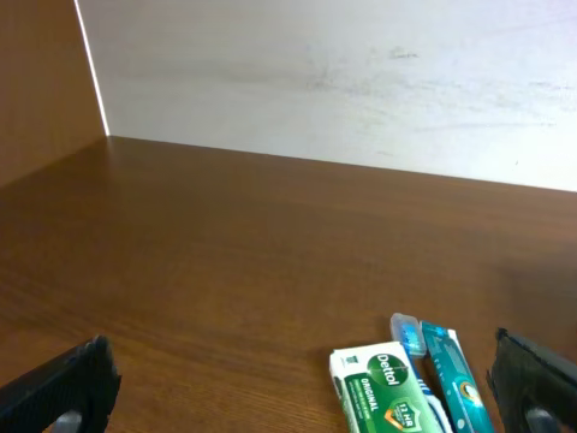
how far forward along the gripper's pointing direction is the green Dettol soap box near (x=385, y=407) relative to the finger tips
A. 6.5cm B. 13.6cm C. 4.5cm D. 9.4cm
D. 9.4cm
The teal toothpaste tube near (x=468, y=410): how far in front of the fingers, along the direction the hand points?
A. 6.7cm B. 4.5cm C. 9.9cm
C. 9.9cm
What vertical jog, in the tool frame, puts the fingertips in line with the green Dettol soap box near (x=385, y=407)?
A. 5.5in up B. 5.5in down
B. 5.5in down
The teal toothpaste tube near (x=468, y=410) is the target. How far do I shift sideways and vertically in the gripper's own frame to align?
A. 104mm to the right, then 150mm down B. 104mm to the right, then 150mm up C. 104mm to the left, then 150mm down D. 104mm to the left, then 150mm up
A. 104mm to the right, then 150mm down
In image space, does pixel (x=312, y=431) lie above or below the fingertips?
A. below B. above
A. below
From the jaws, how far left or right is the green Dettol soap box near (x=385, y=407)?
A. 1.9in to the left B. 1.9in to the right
B. 1.9in to the right
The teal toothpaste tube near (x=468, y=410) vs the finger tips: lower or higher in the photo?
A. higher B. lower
B. lower
